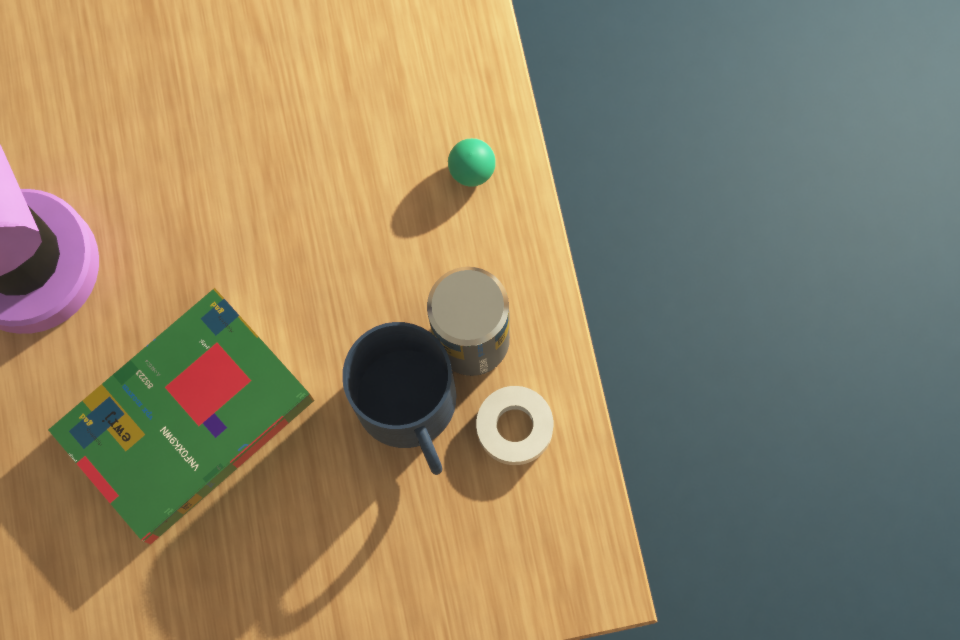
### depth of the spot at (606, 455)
~1.29 metres

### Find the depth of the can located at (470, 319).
~1.19 metres

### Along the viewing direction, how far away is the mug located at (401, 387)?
~1.30 metres

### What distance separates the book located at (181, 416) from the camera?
~1.27 metres

